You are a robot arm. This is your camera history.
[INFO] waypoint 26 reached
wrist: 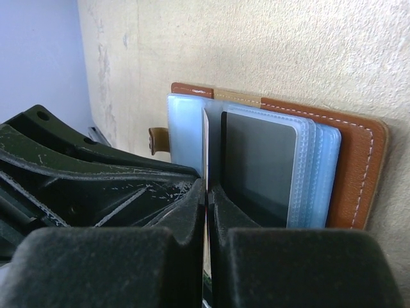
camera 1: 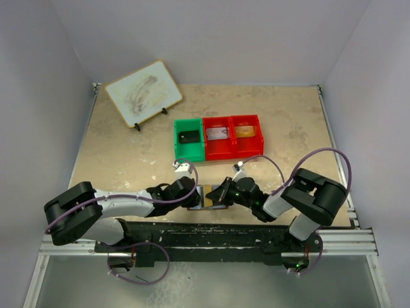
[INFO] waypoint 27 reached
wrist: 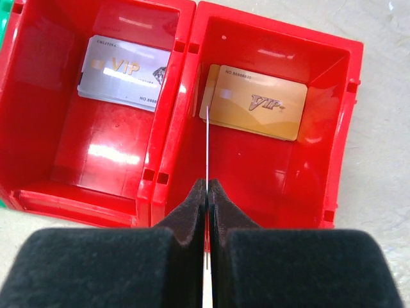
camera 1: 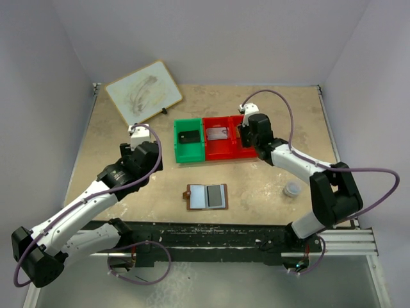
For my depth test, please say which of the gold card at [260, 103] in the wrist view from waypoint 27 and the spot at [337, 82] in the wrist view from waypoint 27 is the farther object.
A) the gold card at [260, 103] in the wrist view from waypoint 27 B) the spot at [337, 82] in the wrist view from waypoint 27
A)
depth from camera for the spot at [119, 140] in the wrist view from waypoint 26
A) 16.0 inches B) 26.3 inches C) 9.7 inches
A)
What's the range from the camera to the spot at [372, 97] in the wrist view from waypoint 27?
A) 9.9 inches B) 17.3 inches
A)
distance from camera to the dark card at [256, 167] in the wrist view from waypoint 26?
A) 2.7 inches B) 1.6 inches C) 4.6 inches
C)
